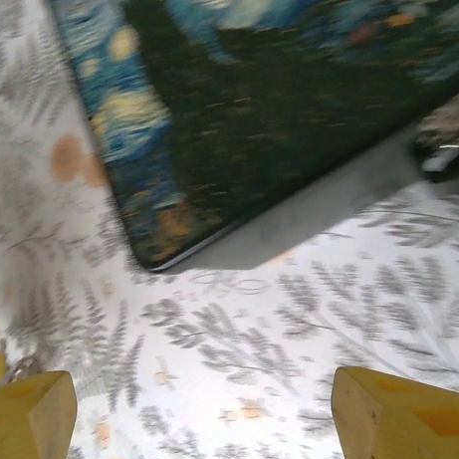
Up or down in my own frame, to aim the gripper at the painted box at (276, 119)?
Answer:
up
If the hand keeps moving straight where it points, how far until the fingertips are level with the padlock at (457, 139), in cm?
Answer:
approx. 5.3 cm
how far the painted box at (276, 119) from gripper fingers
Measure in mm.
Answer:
approx. 85 mm
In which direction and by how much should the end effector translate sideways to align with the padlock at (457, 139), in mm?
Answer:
81 mm to the right
